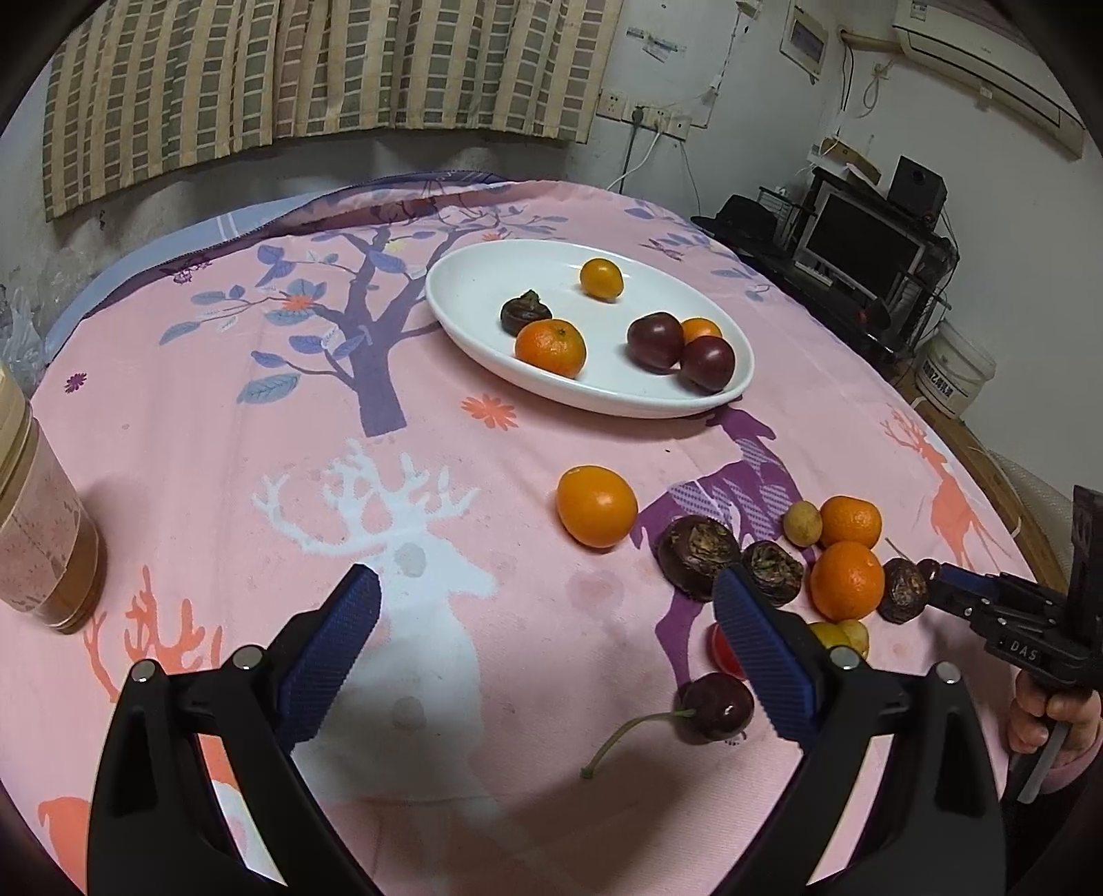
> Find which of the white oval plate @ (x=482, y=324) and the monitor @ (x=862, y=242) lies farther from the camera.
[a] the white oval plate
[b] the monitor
b
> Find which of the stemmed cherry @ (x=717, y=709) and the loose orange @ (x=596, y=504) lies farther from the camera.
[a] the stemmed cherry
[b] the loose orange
b
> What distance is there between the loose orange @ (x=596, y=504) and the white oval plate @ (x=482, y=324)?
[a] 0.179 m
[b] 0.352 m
a
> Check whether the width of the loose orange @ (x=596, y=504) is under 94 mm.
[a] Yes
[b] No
a
